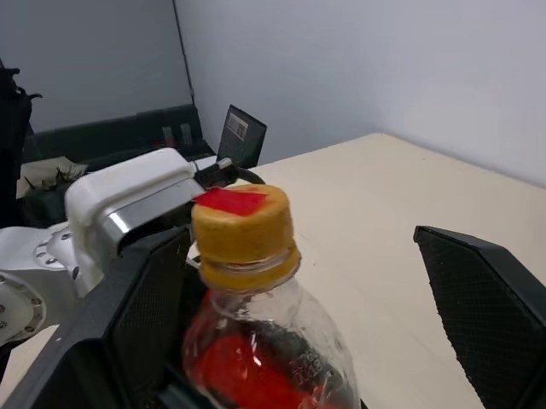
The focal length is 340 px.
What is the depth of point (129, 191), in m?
0.118
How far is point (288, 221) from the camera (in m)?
0.093
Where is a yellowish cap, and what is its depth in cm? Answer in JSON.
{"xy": [232, 239], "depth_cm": 8.4}
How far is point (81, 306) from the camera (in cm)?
6.3
